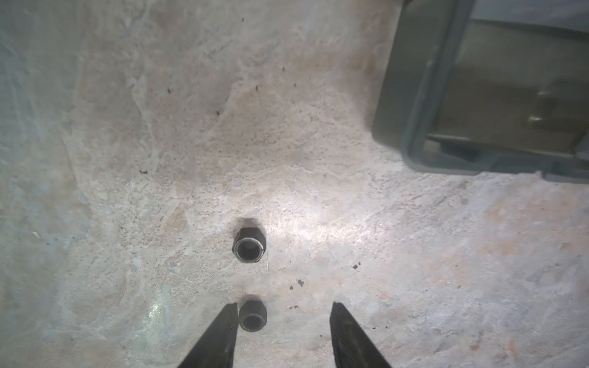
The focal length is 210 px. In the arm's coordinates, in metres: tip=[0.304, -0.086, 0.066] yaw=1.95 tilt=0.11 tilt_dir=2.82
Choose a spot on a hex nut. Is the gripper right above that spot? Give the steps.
Hex nut: at (248, 244)
Where the gripper would land: (276, 237)
Gap right in the image ≈ -0.019 m
Gap up in the image ≈ 0.001 m
Image right, in the arm's axes = (cos(yaw), sin(yaw)) = (cos(1.95), sin(1.95)) = (-0.370, 0.929)
Image up, in the arm's axes = (-sin(yaw), cos(yaw)) = (-0.929, -0.370)
Move = gap right × image right + gap up × image up = -0.019 × (-0.370, 0.929) + 0.001 × (-0.929, -0.370) = (0.006, -0.018) m
Target = tip + move = (0.304, -0.086) + (0.006, -0.018) = (0.310, -0.104) m
Length of the move = √(0.006² + (-0.018)²) = 0.019 m
Lined up (within 0.02 m)? 0.019 < 0.02, so yes
